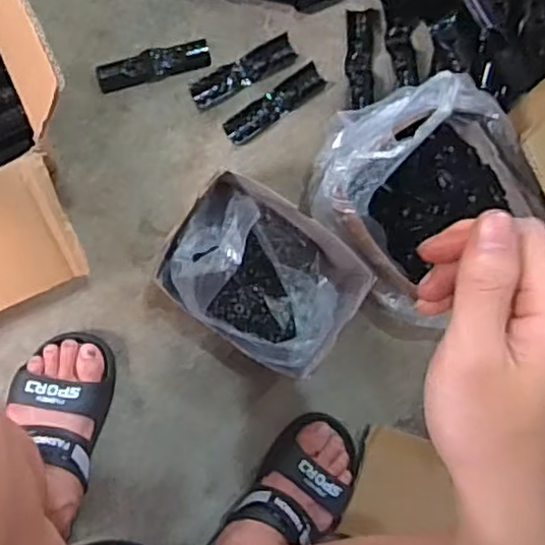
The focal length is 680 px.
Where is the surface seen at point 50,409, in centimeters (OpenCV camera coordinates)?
(-24.3, 15.0, 71.4)

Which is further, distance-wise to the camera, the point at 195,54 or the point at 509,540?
the point at 195,54

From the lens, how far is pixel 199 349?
2.596 feet

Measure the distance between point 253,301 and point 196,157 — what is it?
18.2 centimetres

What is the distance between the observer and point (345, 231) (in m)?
0.737

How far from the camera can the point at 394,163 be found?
697 mm

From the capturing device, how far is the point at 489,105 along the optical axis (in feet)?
2.395

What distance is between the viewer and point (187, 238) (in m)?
0.712

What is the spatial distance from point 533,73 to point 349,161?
0.273 m

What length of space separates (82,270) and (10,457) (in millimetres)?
318

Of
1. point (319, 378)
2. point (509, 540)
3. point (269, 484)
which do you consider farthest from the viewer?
point (319, 378)

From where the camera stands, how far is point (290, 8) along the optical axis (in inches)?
31.57

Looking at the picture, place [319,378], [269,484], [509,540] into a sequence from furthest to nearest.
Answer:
[319,378] > [269,484] > [509,540]

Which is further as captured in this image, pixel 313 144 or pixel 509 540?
pixel 313 144

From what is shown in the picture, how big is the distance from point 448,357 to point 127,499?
0.589 meters

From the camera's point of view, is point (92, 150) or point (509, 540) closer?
point (509, 540)

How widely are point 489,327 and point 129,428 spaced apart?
1.900ft

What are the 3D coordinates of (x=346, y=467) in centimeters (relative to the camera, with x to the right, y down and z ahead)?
(8.5, 22.8, 79.1)

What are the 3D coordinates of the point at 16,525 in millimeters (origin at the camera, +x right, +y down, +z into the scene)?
(-164, 162, 413)

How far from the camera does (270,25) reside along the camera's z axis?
31.53 inches

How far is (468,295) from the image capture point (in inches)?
11.60

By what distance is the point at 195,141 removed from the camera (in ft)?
2.604

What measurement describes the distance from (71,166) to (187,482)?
39.6cm
